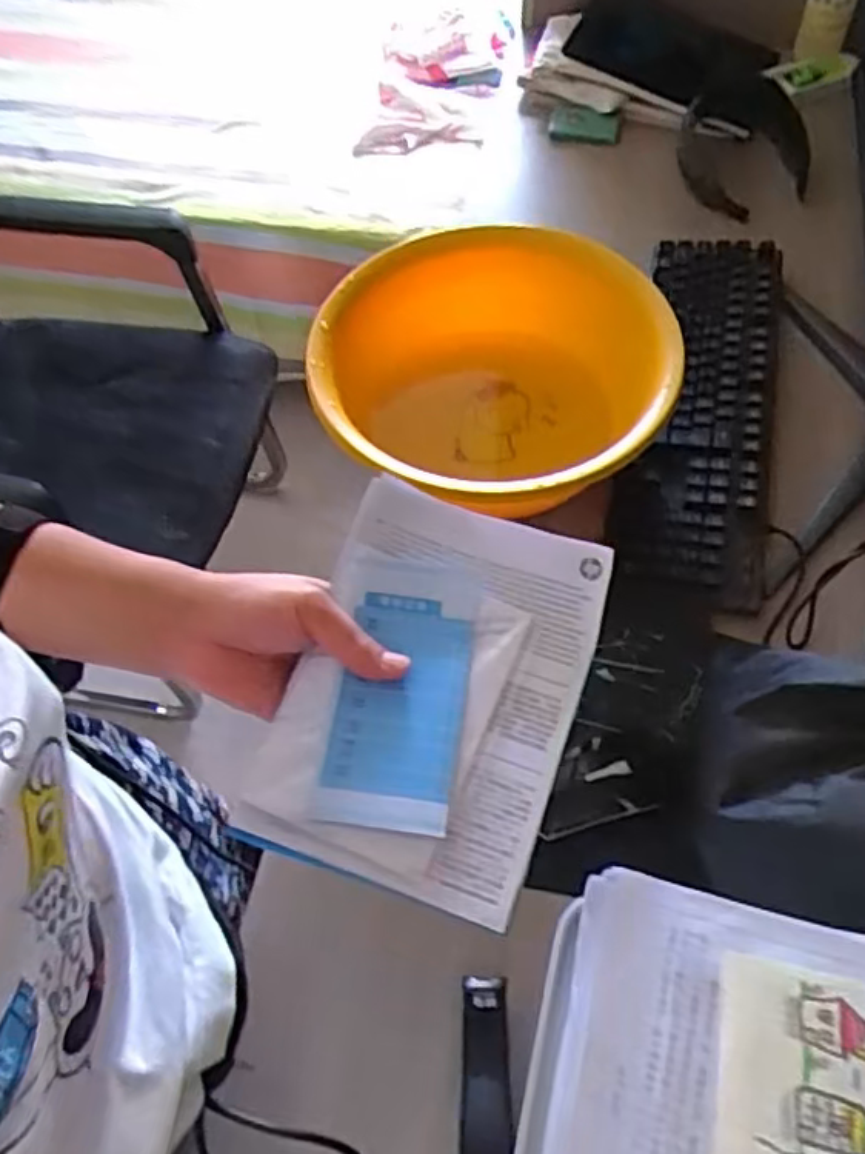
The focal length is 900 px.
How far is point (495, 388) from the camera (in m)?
0.73
